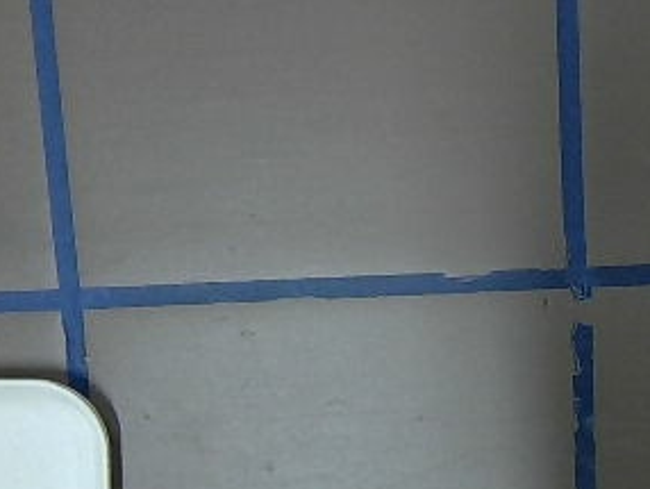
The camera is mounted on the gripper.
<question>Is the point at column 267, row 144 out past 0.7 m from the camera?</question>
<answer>no</answer>
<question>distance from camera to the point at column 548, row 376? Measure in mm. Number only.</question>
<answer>491</answer>
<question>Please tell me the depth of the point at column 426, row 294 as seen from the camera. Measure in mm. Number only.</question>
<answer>495</answer>
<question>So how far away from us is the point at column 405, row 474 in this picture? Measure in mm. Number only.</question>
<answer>504</answer>
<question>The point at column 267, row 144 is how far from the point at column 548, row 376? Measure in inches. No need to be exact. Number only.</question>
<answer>7</answer>
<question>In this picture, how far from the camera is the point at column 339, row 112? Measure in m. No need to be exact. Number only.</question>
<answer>0.49</answer>
